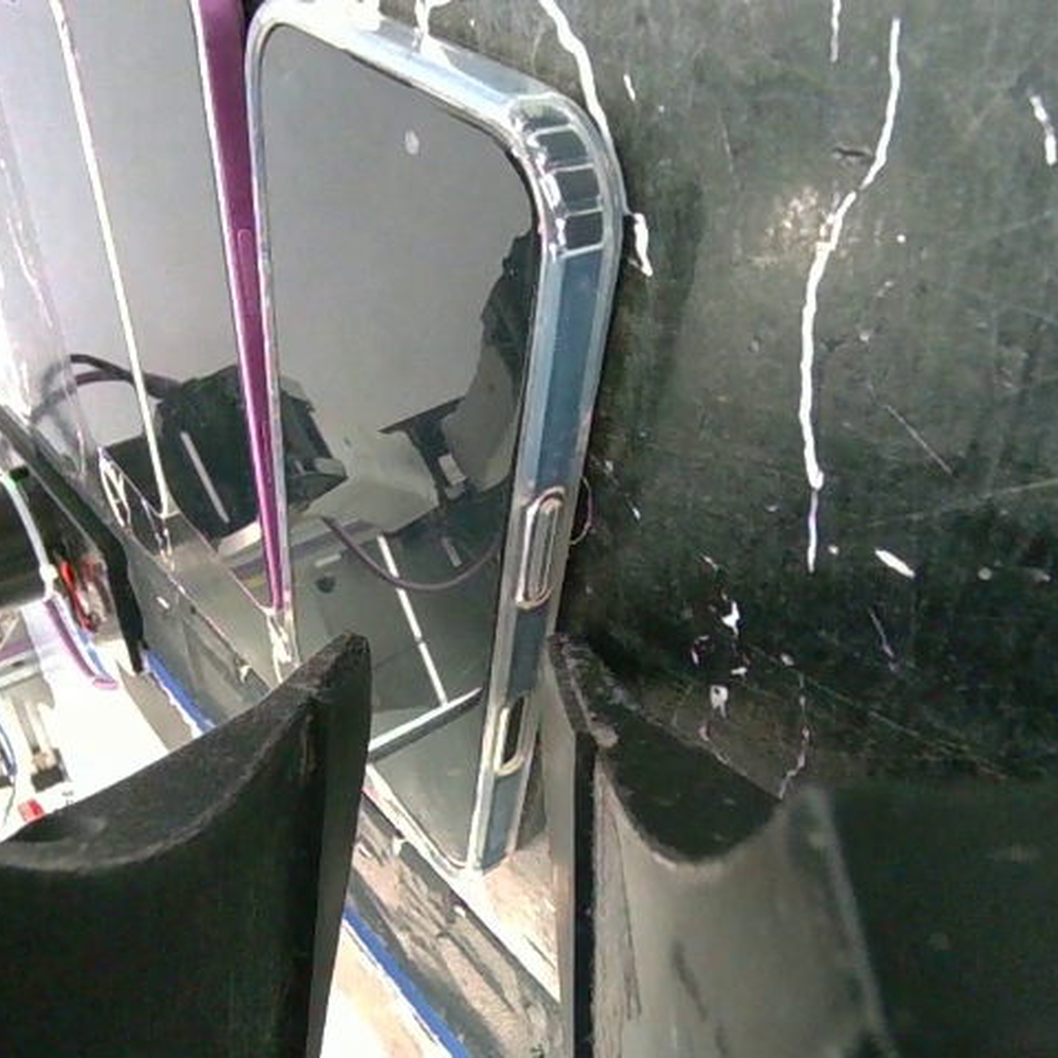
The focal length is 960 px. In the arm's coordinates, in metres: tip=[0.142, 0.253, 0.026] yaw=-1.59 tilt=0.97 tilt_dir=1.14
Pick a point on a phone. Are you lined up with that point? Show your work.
Phone: pixel (439, 186)
Going straight down, the gripper lands at: (475, 640)
Gap right in the image ≈ -0.004 m
Gap up in the image ≈ 0.068 m
Image right, in the arm's axes = (cos(yaw), sin(yaw)) = (cos(-1.59), sin(-1.59)) = (-0.019, -1.000)
Image up, in the arm's axes = (-sin(yaw), cos(yaw)) = (1.000, -0.019)
Move = gap right × image right + gap up × image up = -0.004 × (-0.019, -1.000) + 0.068 × (1.000, -0.019) = (0.068, 0.003) m
New position = tip + move = (0.142, 0.253) + (0.068, 0.003) = (0.210, 0.256) m
Distance to move = √(0.068² + 0.003²) = 0.068 m
Lined up (within 0.02 m)? 0.068 ≥ 0.02, so no
